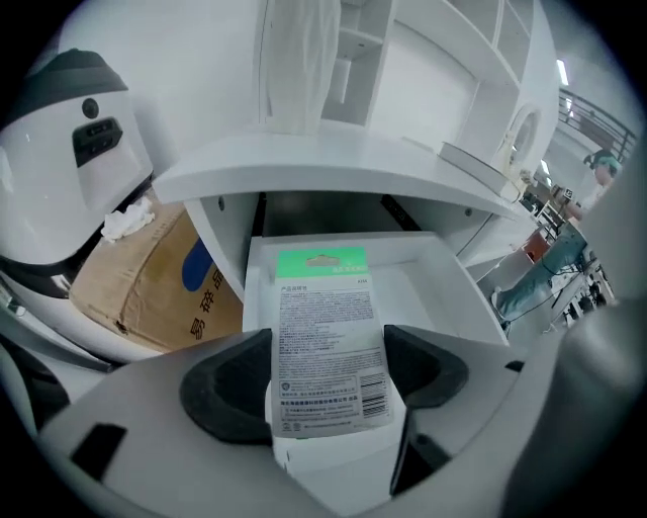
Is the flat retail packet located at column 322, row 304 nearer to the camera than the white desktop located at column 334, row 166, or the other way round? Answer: the white desktop
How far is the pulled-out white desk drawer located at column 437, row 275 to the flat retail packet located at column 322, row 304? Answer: around 27.3 centimetres
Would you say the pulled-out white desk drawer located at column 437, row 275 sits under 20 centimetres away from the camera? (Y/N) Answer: N
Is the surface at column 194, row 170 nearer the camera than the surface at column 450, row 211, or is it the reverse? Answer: the surface at column 194, row 170
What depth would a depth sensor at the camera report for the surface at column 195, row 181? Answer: around 6.5 centimetres
